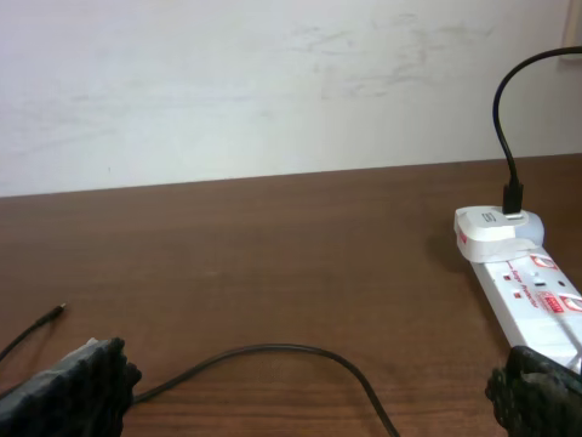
Q: Tell me the distance from the viewpoint to pixel column 47, row 267. Roughly is fine.
A: ~48 centimetres
Q: what is the distance from camera to pixel column 439, row 159 minus the distance to pixel column 256, row 412
Roughly is fine.
A: ~33 centimetres
Q: Estimate the real-world distance between pixel column 47, row 267 and pixel column 30, row 364. Roughly is fine.
A: ~16 centimetres
